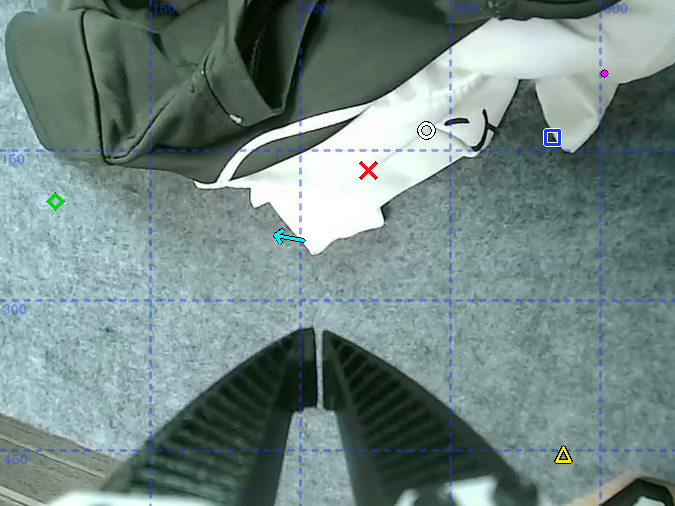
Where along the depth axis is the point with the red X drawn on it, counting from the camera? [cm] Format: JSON {"value_cm": 21.7}
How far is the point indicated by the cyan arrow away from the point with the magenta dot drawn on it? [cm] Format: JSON {"value_cm": 15.7}
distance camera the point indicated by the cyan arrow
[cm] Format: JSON {"value_cm": 25.7}
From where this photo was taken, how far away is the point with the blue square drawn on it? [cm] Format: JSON {"value_cm": 21.8}
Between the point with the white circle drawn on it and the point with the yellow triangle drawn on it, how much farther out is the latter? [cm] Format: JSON {"value_cm": 3.5}
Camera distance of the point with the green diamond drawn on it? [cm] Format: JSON {"value_cm": 28.5}
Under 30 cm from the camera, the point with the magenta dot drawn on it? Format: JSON {"value": true}
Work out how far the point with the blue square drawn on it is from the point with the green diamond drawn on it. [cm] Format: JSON {"value_cm": 25.7}
